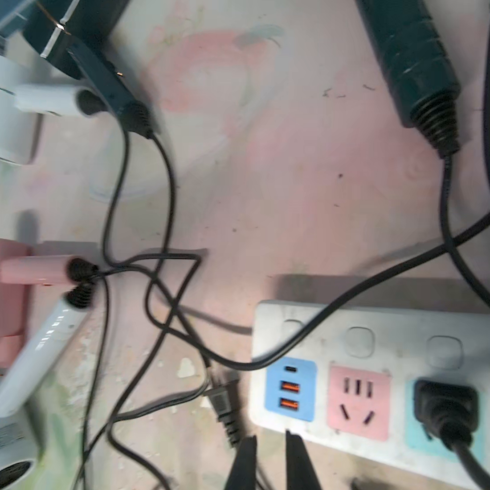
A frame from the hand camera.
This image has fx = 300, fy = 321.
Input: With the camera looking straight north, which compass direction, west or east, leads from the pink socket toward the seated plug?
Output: East.
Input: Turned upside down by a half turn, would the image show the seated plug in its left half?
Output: Yes.
